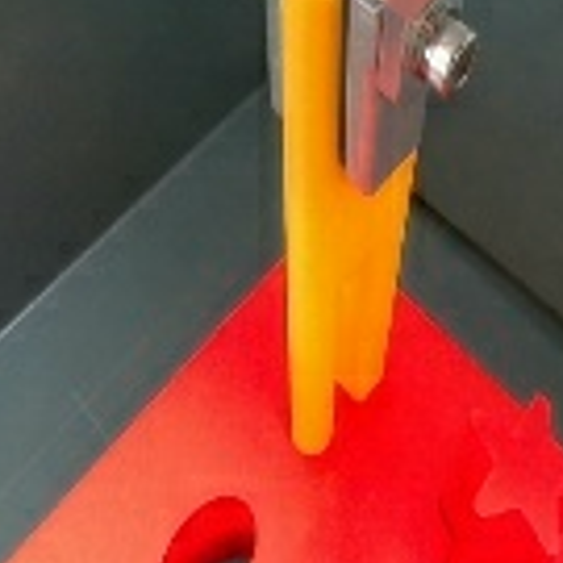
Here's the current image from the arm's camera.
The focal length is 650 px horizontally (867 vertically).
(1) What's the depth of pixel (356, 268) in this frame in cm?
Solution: 17.5 cm
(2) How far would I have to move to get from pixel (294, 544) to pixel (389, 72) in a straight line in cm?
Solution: 14.5 cm
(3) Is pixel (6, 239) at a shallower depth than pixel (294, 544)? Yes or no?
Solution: no
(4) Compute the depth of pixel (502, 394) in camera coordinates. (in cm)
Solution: 24.4 cm
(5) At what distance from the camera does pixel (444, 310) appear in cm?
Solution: 31.8 cm
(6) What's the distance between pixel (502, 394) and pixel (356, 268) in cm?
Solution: 10.0 cm
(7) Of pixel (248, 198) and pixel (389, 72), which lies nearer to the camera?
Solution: pixel (389, 72)
